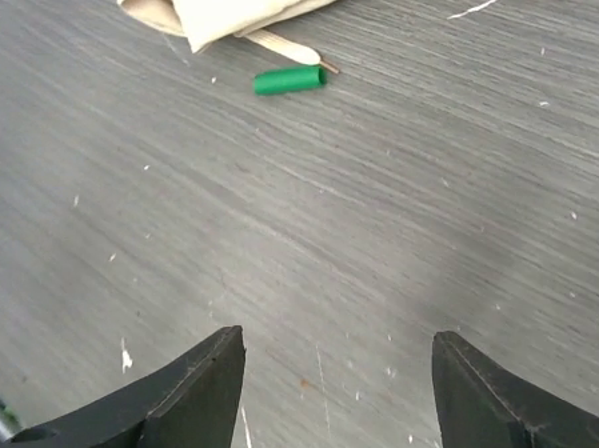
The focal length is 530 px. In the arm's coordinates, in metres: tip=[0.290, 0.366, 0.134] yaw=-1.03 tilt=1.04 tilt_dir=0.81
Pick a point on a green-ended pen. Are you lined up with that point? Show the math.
Green-ended pen: at (278, 82)
Spot straight below the gripper: (441, 337)
Gap right in the picture ≈ -0.085 m
Gap up in the picture ≈ 0.142 m
Picture right, in the arm's axes = (cos(yaw), sin(yaw)) = (cos(-1.03), sin(-1.03)) = (0.515, -0.857)
Picture up, in the arm's axes = (-sin(yaw), cos(yaw)) = (0.857, 0.515)
Move = gap right · picture right + gap up · picture up = -0.085 · (0.515, -0.857) + 0.142 · (0.857, 0.515) = (0.078, 0.146) m
New position = tip + move = (0.290, 0.366) + (0.078, 0.146) = (0.368, 0.512) m
Length of the move = √(0.078² + 0.146²) = 0.166 m
Lined up (within 0.02 m)? 0.166 ≥ 0.02, so no
